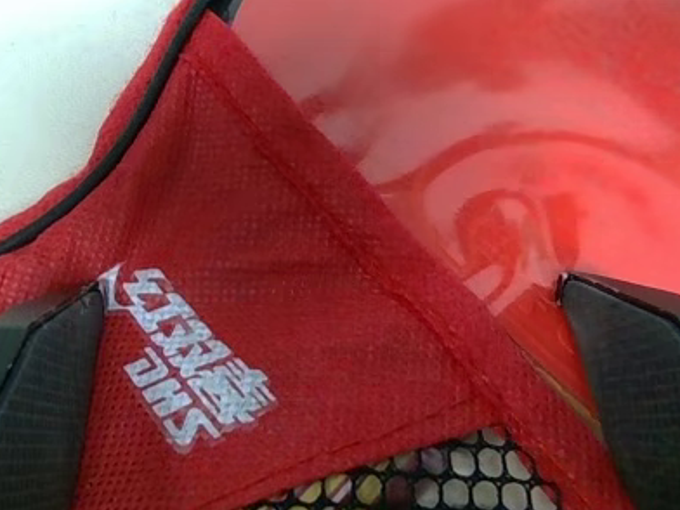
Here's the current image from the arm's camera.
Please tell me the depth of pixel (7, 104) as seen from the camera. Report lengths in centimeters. ~11.8 centimeters
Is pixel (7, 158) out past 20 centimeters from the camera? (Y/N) N
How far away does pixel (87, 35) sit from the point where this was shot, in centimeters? ~12.5 centimeters
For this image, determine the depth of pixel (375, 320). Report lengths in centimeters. ~9.8 centimeters
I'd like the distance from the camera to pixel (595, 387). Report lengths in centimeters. ~9.5 centimeters
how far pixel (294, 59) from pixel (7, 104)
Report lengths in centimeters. ~5.3 centimeters
